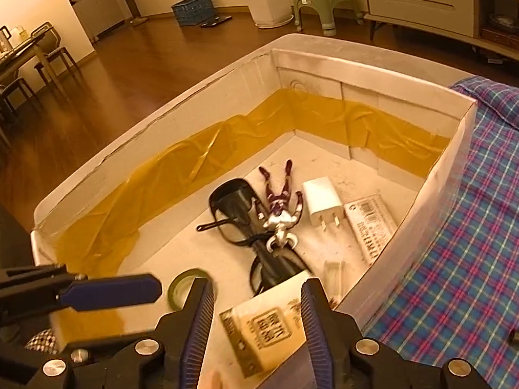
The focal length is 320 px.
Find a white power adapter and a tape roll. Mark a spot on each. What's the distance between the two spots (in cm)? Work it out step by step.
White power adapter: pixel (322, 201), depth ~ 28.6 cm
Tape roll: pixel (177, 282), depth ~ 28.7 cm
Gap in the image plane ~ 15.6 cm
Depth gap = 28.7 - 28.6 = 0.1 cm
Distance = sqrt(gap in the image plane**2 + depth gap**2) = sqrt(15.6**2 + 0.1**2) = 15.6 cm
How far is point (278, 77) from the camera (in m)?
0.335
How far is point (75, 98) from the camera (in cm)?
253.9
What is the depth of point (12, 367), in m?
0.079
